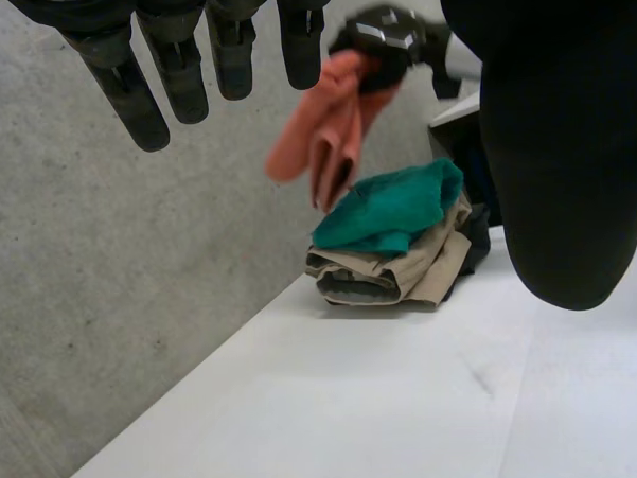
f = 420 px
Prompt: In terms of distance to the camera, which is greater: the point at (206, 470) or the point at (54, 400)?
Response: The point at (54, 400).

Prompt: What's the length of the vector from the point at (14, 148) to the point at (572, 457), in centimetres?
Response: 72.8 centimeters.

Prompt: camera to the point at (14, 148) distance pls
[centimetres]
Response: 57.6 centimeters.

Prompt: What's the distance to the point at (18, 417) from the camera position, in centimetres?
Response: 52.6 centimeters.

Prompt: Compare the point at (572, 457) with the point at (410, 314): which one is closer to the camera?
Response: The point at (572, 457).

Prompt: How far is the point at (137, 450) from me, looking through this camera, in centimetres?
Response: 54.6 centimeters.

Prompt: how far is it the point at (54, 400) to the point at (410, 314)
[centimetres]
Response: 50.5 centimeters.

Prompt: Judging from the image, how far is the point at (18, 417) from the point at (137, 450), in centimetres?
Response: 15.6 centimeters.

